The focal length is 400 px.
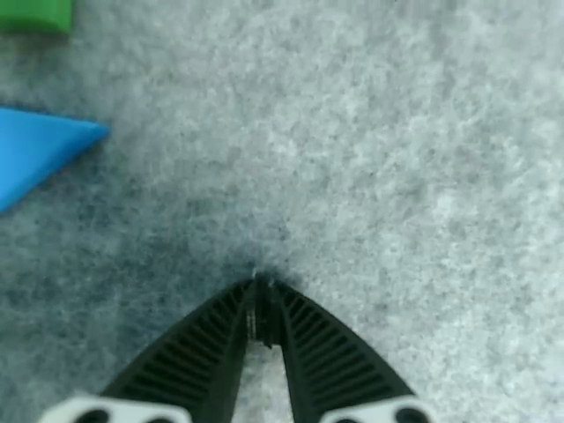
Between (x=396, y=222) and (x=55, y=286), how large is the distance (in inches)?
3.98

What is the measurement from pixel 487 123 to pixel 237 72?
0.072m

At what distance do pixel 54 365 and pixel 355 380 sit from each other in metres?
0.091

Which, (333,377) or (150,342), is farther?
(150,342)

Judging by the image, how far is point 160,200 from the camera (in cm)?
11.5

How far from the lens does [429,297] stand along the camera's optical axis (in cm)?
11.6

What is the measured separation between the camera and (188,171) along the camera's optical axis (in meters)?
0.114

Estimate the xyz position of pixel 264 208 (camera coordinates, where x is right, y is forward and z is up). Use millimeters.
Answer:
(-8, 115, 1)

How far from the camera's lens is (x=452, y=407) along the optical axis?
0.117 m

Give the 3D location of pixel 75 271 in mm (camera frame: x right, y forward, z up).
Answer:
(-63, 116, -17)

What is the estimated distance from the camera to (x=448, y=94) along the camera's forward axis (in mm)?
112

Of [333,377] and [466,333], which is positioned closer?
[333,377]

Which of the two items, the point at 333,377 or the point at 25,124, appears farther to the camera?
the point at 25,124

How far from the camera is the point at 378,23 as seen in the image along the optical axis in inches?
4.34

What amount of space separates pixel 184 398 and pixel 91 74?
0.294 ft

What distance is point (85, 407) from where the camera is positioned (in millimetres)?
68

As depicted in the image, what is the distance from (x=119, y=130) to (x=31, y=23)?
0.114 feet

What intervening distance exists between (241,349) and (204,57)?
80mm

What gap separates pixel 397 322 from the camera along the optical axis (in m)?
0.117

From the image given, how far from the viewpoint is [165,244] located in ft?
0.379

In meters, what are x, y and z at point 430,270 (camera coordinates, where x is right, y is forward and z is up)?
(0.040, 0.116, -0.017)
